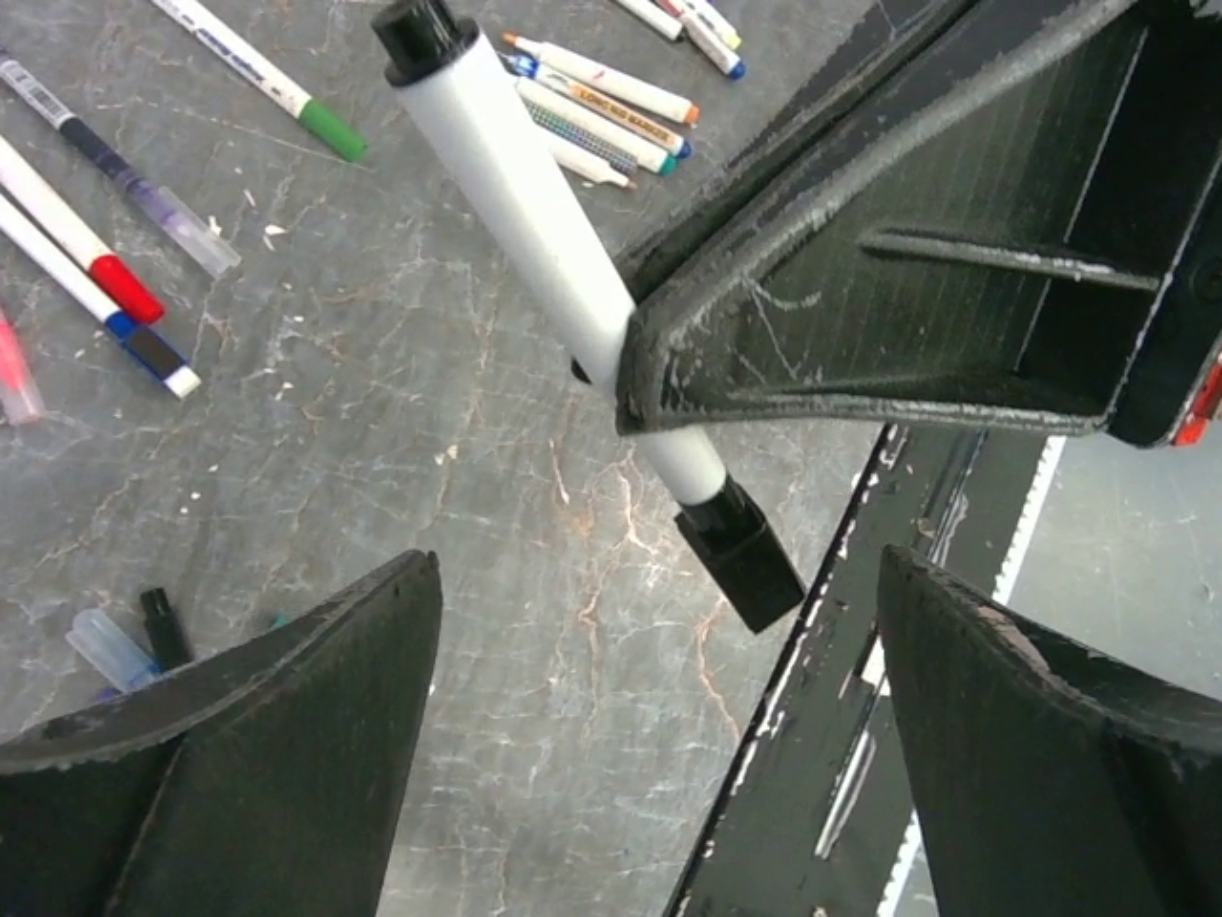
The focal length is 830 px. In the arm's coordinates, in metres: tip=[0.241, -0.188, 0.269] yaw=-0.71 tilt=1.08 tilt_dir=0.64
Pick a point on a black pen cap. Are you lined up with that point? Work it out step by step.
Black pen cap: at (424, 37)
Going straight down, the gripper lands at: (655, 564)
Error right in the picture: about -0.048 m
Error up in the picture: about 0.044 m
Picture right, in the arm's axes = (cos(yaw), sin(yaw)) = (cos(-0.71), sin(-0.71)) = (0.758, -0.652)
Picture up, in the arm's axes = (-sin(yaw), cos(yaw)) = (0.652, 0.758)
Move = error right * picture right + error up * picture up = -0.048 * (0.758, -0.652) + 0.044 * (0.652, 0.758) = (-0.008, 0.065) m
Target = tip + move = (0.241, -0.188) + (-0.008, 0.065) = (0.233, -0.123) m
Length of the move = sqrt((-0.008)^2 + 0.065^2) = 0.065 m
Lined up (within 0.02 m)? 0.065 >= 0.02, so no
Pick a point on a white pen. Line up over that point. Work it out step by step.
White pen: at (632, 90)
Going straight down, the gripper lands at: (655, 564)
Error right in the picture: about 0.087 m, after correcting for the viewing angle (in raw pixels, the point is left of the landing spot)
Error up in the picture: about 0.264 m
Picture right, in the arm's axes = (cos(yaw), sin(yaw)) = (cos(-0.71), sin(-0.71)) = (0.758, -0.652)
Picture up, in the arm's axes = (-sin(yaw), cos(yaw)) = (0.652, 0.758)
Move = error right * picture right + error up * picture up = 0.087 * (0.758, -0.652) + 0.264 * (0.652, 0.758) = (0.238, 0.143) m
Target = tip + move = (0.241, -0.188) + (0.238, 0.143) = (0.479, -0.045) m
Length of the move = sqrt(0.238^2 + 0.143^2) = 0.278 m
Already lined up (within 0.02 m)? 0.278 >= 0.02, so no
